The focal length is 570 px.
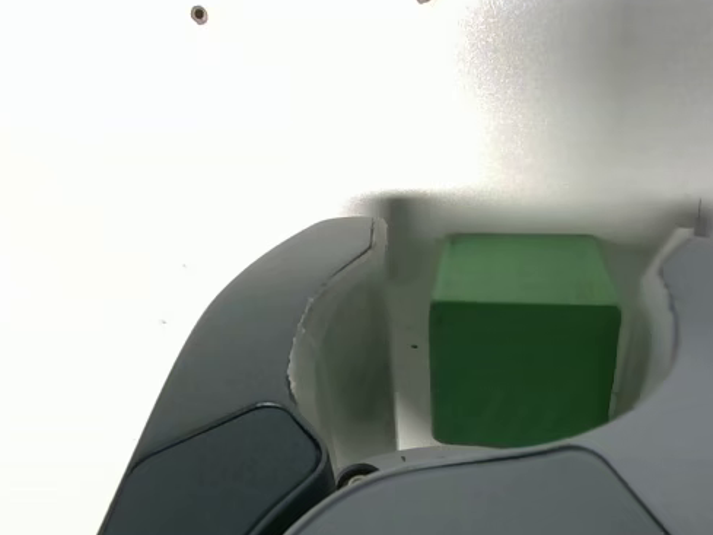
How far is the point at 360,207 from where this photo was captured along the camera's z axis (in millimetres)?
159

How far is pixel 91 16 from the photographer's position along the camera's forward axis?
6.03 inches

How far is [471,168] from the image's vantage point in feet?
0.49

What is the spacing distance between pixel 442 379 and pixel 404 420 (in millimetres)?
65

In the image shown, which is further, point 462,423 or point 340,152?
point 340,152

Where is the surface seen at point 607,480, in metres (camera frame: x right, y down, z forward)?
(0.025, 0.022, 0.056)

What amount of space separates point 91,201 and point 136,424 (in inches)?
3.45

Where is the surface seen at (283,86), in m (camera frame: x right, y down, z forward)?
(-0.019, -0.047, 0.150)

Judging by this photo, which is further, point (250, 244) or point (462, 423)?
point (250, 244)

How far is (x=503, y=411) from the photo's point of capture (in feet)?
0.40

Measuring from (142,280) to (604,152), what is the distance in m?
0.14

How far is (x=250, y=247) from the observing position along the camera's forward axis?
0.565 feet

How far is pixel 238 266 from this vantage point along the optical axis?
0.18 metres

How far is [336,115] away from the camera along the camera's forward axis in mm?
150

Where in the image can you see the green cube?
[524,336]

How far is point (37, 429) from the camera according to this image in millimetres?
228

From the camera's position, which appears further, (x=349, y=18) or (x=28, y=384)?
(x=28, y=384)
